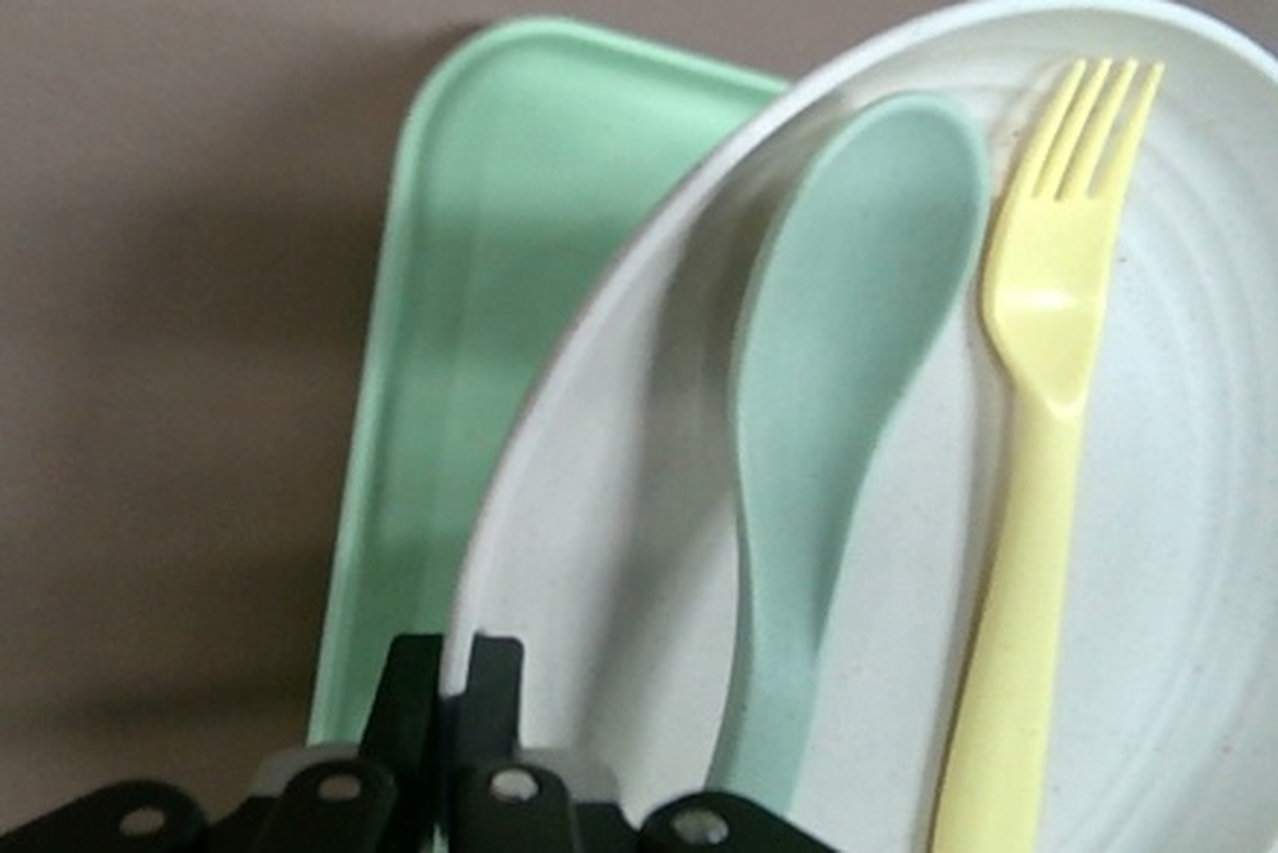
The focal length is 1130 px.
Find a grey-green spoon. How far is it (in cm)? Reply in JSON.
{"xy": [836, 368], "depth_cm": 18.7}
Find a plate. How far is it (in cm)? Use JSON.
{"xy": [1244, 572], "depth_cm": 23.2}
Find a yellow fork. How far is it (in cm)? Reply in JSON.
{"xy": [1040, 455], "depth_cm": 21.2}
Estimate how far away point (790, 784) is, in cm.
19.0
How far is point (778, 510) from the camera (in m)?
0.187
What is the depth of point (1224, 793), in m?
0.228
